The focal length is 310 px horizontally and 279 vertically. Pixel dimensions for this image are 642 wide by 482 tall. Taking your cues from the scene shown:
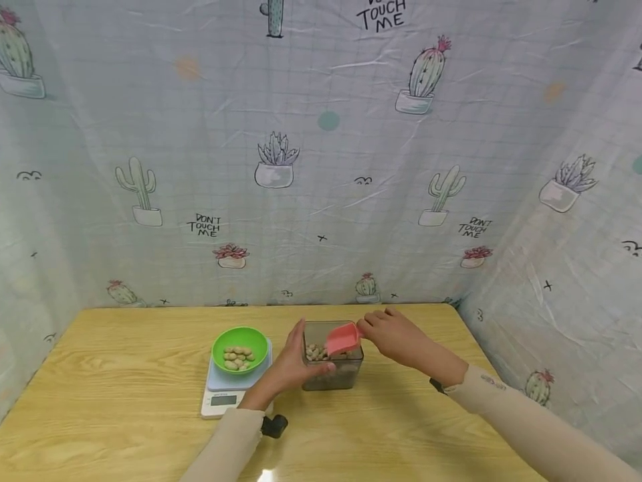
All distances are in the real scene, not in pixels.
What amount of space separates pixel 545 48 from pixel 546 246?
40.8cm

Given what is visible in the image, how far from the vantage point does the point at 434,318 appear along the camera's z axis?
0.881 m

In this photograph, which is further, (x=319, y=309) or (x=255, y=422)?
(x=319, y=309)

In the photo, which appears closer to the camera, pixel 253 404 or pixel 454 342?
pixel 253 404

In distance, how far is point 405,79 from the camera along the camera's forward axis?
529 millimetres

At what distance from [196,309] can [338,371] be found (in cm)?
42.0

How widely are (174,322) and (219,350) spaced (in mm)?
194

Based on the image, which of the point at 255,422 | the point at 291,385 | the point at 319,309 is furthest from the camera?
the point at 319,309

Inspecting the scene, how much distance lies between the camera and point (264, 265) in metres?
0.762

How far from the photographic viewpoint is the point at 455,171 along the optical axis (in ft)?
2.159

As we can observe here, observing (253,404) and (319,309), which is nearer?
(253,404)

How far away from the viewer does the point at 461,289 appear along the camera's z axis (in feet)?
2.993

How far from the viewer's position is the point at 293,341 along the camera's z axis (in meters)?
0.601

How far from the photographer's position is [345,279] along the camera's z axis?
0.830 m

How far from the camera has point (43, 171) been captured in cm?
55.8

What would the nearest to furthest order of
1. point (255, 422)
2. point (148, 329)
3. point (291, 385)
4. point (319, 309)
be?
point (255, 422) < point (291, 385) < point (148, 329) < point (319, 309)

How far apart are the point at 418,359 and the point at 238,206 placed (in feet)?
1.503

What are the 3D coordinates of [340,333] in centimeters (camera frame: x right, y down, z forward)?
(3.7, 19.9, 61.3)

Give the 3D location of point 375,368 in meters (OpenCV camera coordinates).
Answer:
(0.127, 0.330, 0.736)

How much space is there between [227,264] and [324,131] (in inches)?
15.97

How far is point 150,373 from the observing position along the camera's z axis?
2.152 ft

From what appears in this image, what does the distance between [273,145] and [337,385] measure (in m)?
0.548

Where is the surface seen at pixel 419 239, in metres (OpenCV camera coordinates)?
(0.237, -0.004, 0.769)
